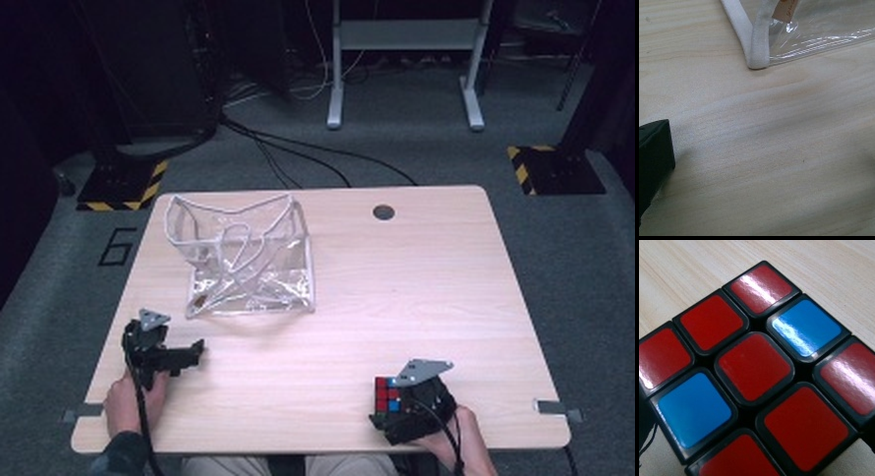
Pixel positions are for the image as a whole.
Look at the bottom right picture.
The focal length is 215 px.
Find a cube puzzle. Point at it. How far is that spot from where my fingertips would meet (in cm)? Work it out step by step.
Where the fingertips would meet: pixel (748, 370), depth ~ 11.2 cm
Cube puzzle: pixel (754, 362), depth ~ 5.7 cm
Ahead = object depth - fingertip depth = 5.7 - 11.2 = -5.5 cm
Right of the fingertips ~ -0.3 cm
Down from the fingertips ~ -0.5 cm
Distance = sqrt(ahead**2 + right**2 + down**2) = sqrt((-5.5)**2 + (-0.3)**2 + (-0.5)**2) = 5.5 cm
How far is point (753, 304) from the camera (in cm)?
6.3
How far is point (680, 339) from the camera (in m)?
0.061
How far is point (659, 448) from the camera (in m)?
0.105
